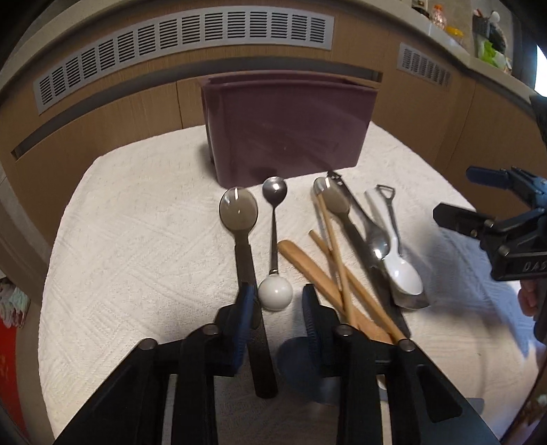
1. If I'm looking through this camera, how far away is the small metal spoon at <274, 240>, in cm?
16.7
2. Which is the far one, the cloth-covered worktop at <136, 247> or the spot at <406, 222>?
spot at <406, 222>
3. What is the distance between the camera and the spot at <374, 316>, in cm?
12.2
